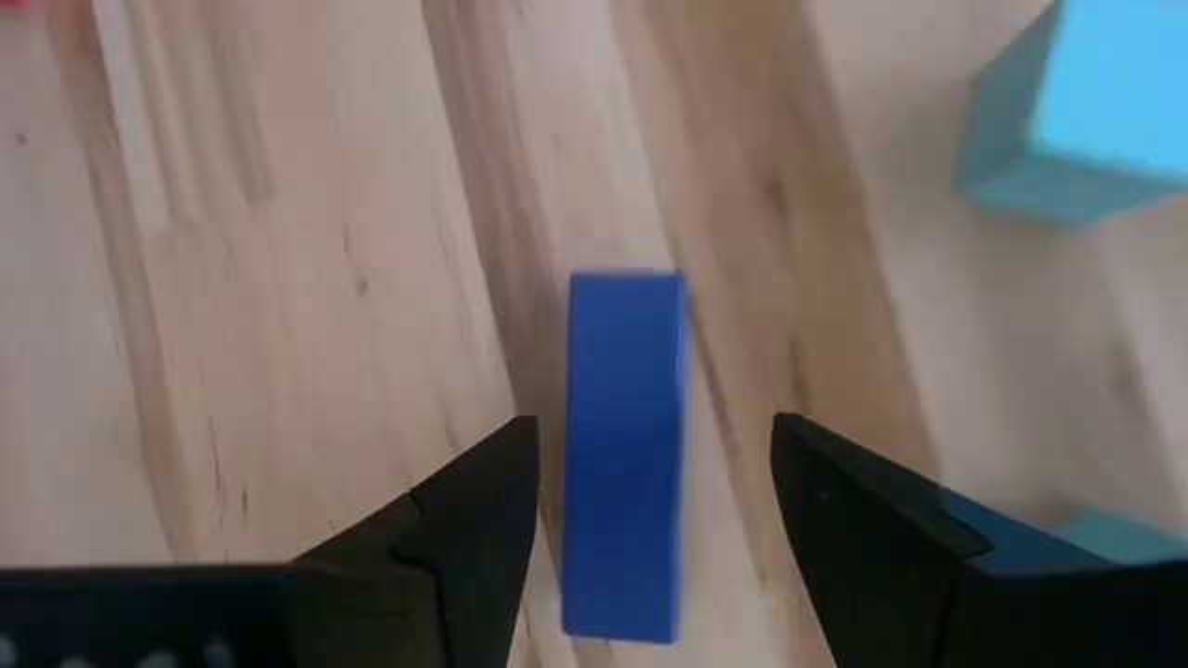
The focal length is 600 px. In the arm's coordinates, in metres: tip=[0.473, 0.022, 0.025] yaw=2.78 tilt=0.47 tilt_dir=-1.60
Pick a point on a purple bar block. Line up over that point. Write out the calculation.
Purple bar block: pixel (622, 462)
Spot straight below the gripper: (669, 433)
Offset right in the image ≈ -0.010 m
Offset up in the image ≈ -0.006 m
Image right, in the arm's axes = (cos(yaw), sin(yaw)) = (cos(2.78), sin(2.78)) = (-0.935, 0.354)
Image up, in the arm's axes = (-sin(yaw), cos(yaw)) = (-0.354, -0.935)
Move = offset right · image right + offset up · image up = -0.010 · (-0.935, 0.354) + (-0.006) · (-0.354, -0.935) = (0.011, 0.002) m
New position = tip + move = (0.473, 0.022) + (0.011, 0.002) = (0.484, 0.024) m
Distance to move = √(0.011² + 0.002²) = 0.011 m
Lined up already (within 0.02 m)? 0.011 < 0.02, so yes
